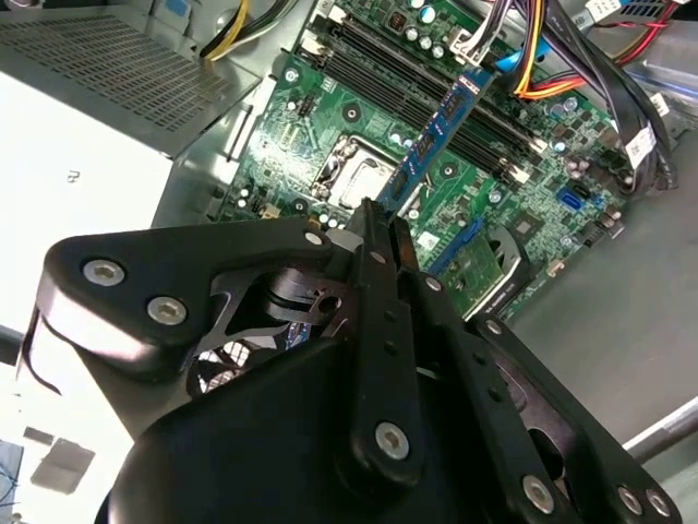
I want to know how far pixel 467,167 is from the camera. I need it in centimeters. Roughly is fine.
29

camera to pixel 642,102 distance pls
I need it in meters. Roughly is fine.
0.21

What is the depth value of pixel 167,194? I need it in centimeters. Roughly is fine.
16

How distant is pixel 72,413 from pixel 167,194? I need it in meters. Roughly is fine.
0.10

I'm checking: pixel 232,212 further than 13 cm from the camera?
yes

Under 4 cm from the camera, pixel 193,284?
no

